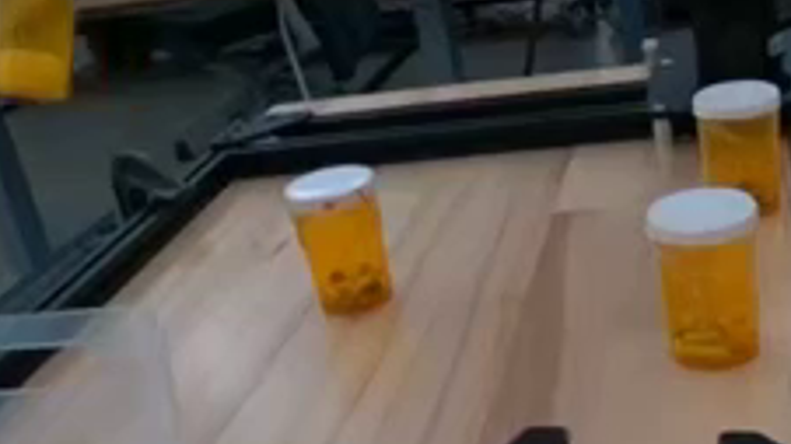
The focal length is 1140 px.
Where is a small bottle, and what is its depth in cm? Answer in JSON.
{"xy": [701, 222], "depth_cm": 45.5}
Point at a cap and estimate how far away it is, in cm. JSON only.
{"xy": [334, 183], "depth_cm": 56.5}
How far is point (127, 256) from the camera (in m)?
0.68
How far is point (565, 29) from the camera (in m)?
3.33
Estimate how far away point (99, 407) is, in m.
0.52
